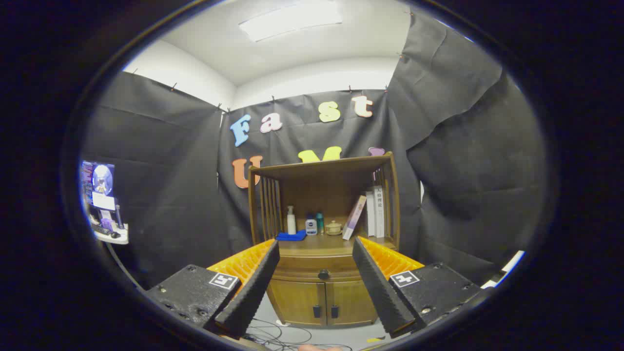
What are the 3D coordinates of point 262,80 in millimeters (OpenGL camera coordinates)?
(-775, 1595, -1735)

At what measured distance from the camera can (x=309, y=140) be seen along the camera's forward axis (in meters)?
1.36

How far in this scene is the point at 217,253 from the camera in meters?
1.09

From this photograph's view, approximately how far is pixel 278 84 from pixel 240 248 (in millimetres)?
2275

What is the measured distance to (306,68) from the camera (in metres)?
1.65

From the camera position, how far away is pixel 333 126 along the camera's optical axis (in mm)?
1356

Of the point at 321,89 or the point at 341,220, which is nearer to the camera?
the point at 341,220

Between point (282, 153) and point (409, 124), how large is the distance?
1.16 metres

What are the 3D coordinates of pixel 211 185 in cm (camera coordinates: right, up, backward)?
(-101.6, -9.5, -126.9)

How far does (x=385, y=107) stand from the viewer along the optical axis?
4.315 feet

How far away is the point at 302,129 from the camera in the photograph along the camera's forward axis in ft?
4.54

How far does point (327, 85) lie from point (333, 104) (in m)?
0.41

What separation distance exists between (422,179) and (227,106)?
8.069ft

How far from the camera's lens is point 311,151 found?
53.06 inches

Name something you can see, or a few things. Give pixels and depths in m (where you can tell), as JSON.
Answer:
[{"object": "blue cloth", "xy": [296, 237], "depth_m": 0.891}, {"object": "closed drawer", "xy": [317, 270]}, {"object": "small pot", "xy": [334, 227], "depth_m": 0.967}, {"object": "wooden cabinet", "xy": [321, 243], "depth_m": 0.788}]

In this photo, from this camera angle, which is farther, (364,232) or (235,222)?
(235,222)

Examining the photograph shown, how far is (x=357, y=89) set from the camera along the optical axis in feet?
4.53
